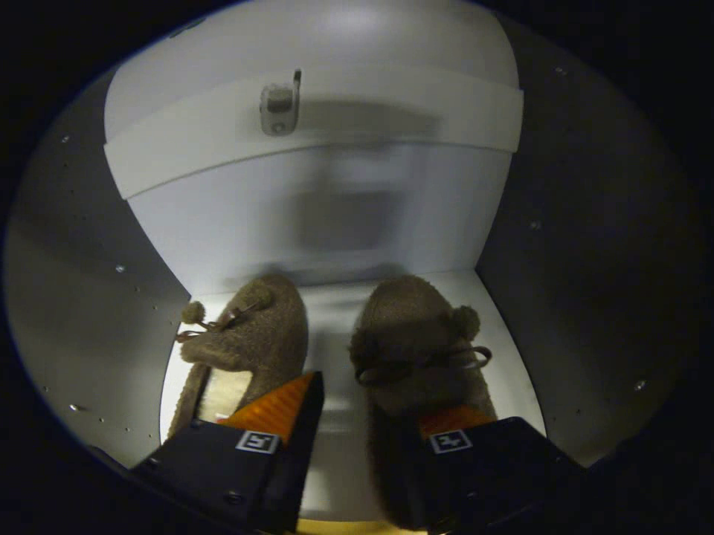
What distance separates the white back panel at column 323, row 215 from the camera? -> 18.4 centimetres
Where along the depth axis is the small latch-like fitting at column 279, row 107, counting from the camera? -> 11.2 centimetres
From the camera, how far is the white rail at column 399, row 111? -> 12.2 centimetres
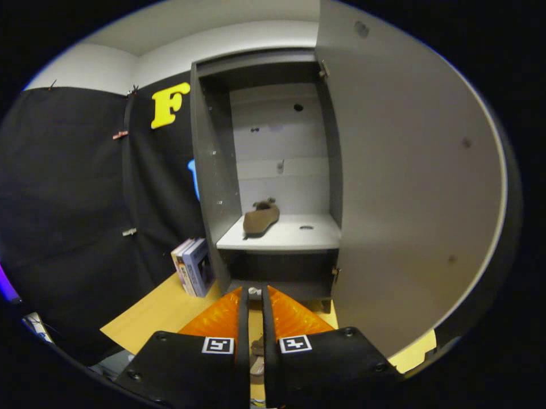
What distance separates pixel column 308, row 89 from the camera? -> 55.6 centimetres
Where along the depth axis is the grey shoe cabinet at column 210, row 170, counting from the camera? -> 46.3 centimetres
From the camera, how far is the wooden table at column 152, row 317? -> 44.5 centimetres
